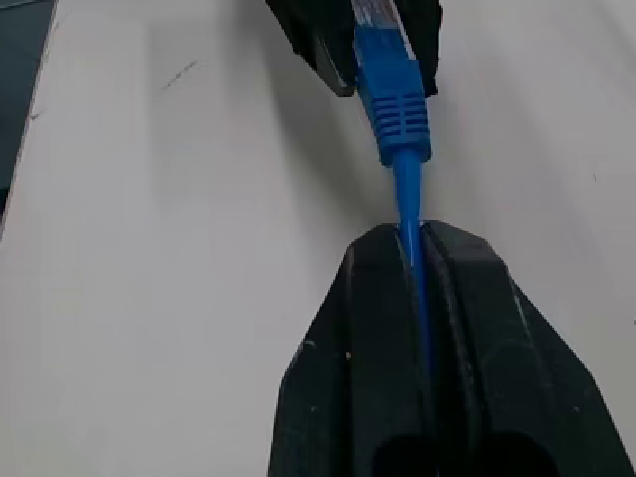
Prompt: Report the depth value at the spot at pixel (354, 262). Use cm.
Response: ~8.1 centimetres

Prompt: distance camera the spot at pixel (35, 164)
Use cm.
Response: ~18.5 centimetres

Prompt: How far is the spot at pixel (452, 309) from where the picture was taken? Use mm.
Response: ~74 millimetres

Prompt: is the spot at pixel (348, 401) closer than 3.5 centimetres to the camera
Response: no

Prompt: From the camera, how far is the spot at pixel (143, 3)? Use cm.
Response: ~22.1 centimetres

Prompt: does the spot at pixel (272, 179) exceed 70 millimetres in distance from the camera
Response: yes

